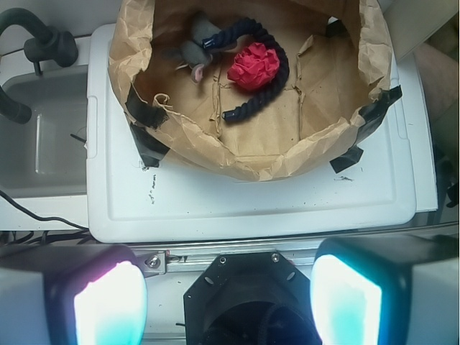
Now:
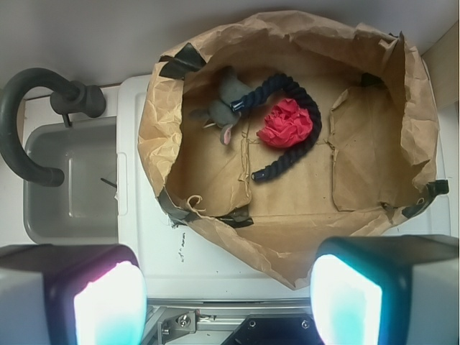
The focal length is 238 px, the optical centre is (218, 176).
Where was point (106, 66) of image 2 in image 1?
[80, 11]
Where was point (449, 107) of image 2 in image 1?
[408, 59]
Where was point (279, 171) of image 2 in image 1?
[249, 112]
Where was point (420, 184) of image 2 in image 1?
[375, 94]
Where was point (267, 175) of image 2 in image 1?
[237, 115]
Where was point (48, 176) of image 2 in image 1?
[15, 109]
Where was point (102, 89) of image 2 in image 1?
[75, 39]
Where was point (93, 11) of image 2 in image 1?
out of view
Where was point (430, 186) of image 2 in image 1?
[385, 94]
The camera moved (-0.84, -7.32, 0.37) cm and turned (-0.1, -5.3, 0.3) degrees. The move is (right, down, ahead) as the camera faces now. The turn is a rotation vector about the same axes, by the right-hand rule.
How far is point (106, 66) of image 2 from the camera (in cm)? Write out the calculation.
Same point in image 1: (80, 11)
Lens distortion: too large to triangulate
Depth ≈ 29.9 cm
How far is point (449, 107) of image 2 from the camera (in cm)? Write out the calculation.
Same point in image 1: (408, 59)
Lens distortion: too large to triangulate
Depth ≈ 27.0 cm
